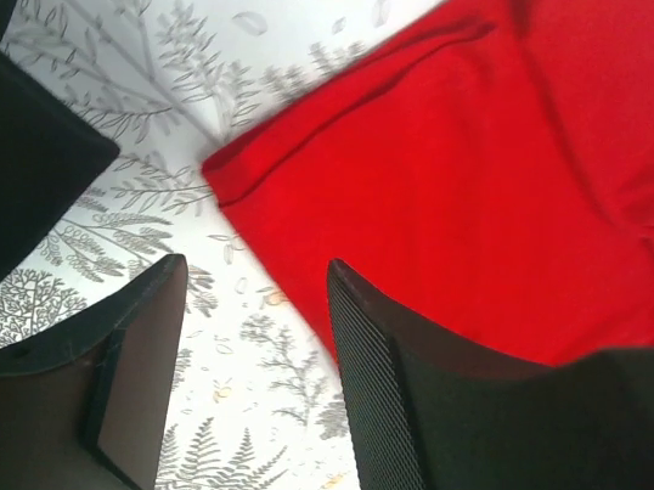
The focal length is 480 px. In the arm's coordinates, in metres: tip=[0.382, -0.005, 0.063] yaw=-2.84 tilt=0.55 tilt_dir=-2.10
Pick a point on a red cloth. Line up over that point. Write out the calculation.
Red cloth: pixel (473, 167)
Where the gripper would land: (205, 204)
Gap right in the image ~ 0.129 m
Gap up in the image ~ -0.003 m
Image right, in the arm's axes = (cos(yaw), sin(yaw)) = (cos(-2.84), sin(-2.84)) = (-0.955, -0.297)
Image up, in the arm's axes = (-sin(yaw), cos(yaw)) = (0.297, -0.955)
Move = gap right * image right + gap up * image up = 0.129 * (-0.955, -0.297) + (-0.003) * (0.297, -0.955) = (-0.124, -0.035) m
Goal = tip + move = (0.382, -0.005) + (-0.124, -0.035) = (0.258, -0.040) m
Distance to move = sqrt((-0.124)**2 + (-0.035)**2) = 0.129 m
Lined up to begin with (within 0.02 m)? 0.129 >= 0.02, so no
